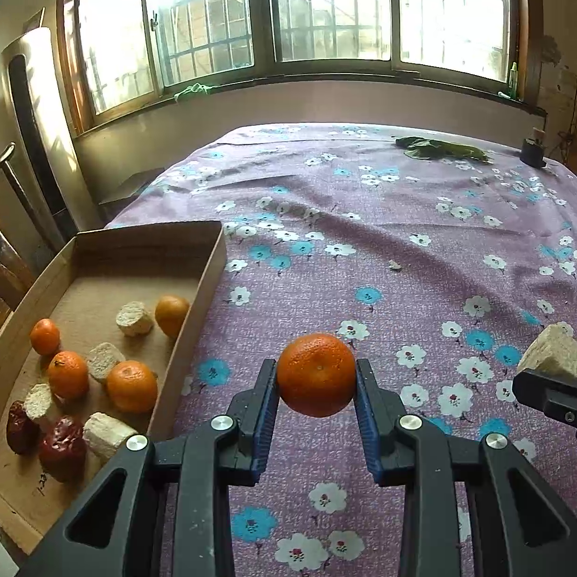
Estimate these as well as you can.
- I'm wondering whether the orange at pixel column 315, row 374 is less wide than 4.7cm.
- yes
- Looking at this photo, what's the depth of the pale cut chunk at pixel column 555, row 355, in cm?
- 9.9cm
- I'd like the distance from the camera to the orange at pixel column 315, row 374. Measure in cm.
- 10.4cm
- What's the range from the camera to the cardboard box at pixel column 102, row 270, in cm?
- 25.4cm
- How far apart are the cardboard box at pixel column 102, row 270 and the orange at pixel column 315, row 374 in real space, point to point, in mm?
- 286mm
